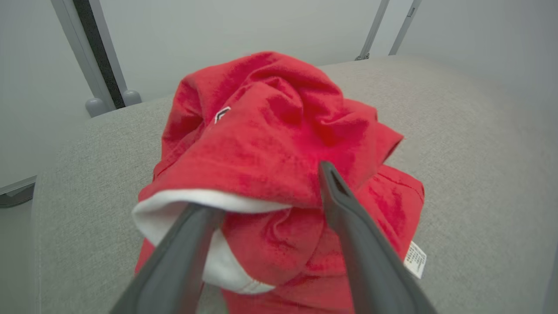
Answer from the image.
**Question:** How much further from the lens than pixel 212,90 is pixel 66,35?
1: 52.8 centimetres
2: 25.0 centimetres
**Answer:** 2

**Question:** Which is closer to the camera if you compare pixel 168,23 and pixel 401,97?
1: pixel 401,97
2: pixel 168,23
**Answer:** 1

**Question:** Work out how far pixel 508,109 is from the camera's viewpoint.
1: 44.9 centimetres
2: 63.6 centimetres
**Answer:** 1

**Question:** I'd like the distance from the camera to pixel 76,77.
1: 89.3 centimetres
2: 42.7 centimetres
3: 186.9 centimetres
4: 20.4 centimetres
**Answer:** 2

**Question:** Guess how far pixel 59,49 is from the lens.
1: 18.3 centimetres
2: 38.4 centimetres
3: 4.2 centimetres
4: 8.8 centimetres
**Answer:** 2

